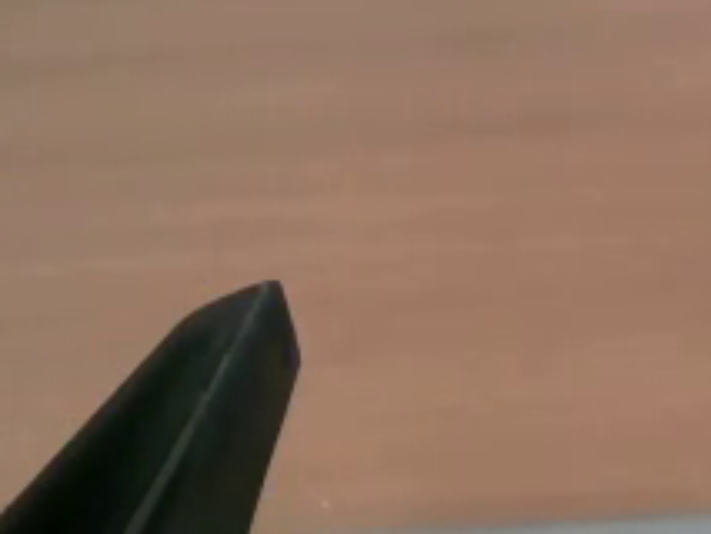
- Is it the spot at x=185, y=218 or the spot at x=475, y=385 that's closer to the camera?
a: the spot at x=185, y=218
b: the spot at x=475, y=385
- b
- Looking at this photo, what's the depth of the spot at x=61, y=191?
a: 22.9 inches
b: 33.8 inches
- a
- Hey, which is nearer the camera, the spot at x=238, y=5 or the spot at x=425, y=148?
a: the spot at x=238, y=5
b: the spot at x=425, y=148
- b
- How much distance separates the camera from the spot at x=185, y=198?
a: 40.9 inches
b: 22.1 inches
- b
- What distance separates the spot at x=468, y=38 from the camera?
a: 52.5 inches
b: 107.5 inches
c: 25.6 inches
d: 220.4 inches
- c
